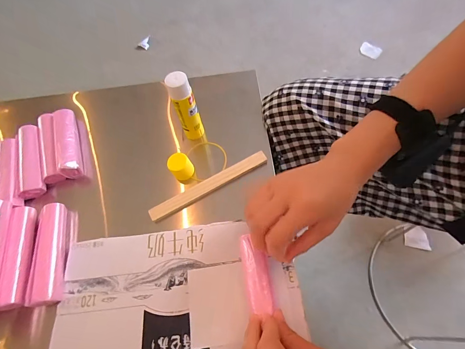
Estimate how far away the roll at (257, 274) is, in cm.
29.0
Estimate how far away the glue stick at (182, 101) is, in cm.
37.3
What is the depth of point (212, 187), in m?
0.362
